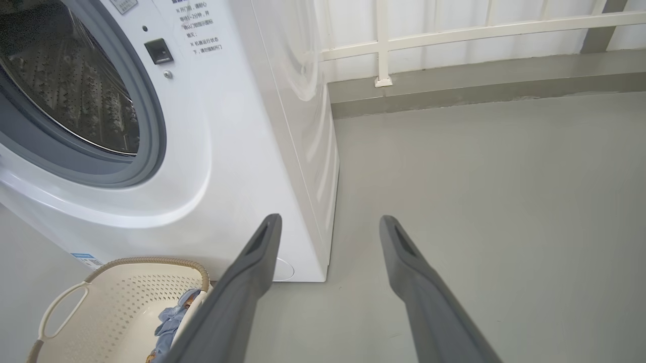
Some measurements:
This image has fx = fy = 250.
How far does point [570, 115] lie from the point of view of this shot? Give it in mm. about 731 millimetres
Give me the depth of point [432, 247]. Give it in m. about 0.502 metres
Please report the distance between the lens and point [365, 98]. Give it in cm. about 93.6 centimetres
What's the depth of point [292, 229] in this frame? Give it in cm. about 37.0 centimetres
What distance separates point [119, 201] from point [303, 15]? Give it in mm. about 433 millimetres
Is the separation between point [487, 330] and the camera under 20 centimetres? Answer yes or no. no
